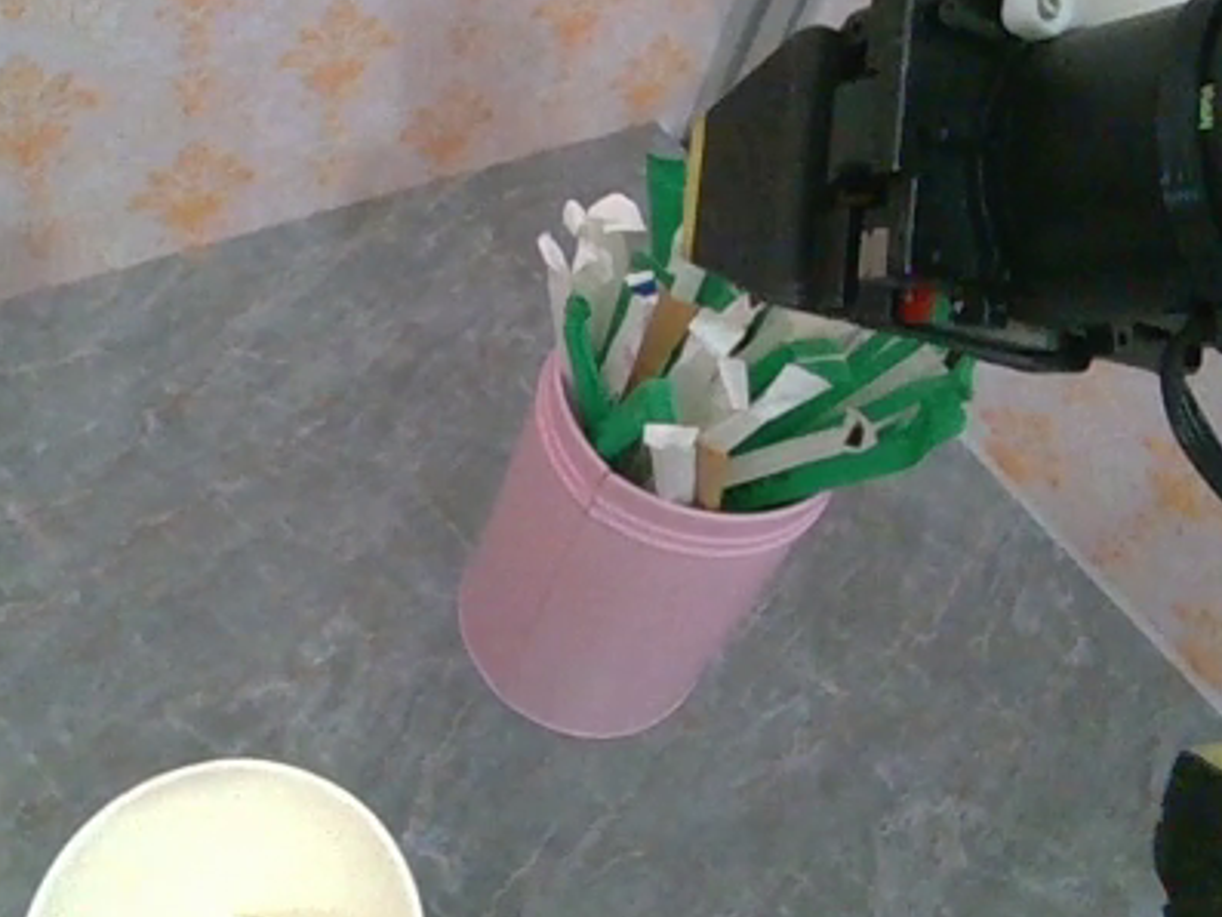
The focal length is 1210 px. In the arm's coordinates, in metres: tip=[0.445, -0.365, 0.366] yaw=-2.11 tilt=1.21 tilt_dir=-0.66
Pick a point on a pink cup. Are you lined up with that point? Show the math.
Pink cup: at (620, 604)
Where the gripper would land if lowered straight down: below the picture
Gap right in the picture ≈ 0.091 m
Gap up in the picture ≈ 0.177 m
Picture right, in the arm's axes = (cos(yaw), sin(yaw)) = (cos(-2.11), sin(-2.11)) = (-0.513, -0.858)
Picture up, in the arm's axes = (-sin(yaw), cos(yaw)) = (0.858, -0.513)
Move = gap right × picture right + gap up × picture up = 0.091 × (-0.513, -0.858) + 0.177 × (0.858, -0.513) = (0.105, -0.169) m
Goal = tip + move = (0.445, -0.365) + (0.105, -0.169) = (0.550, -0.534) m
Distance to move = √(0.105² + (-0.169)²) = 0.199 m
Lined up (within 0.02 m)? 0.199 ≥ 0.02, so no
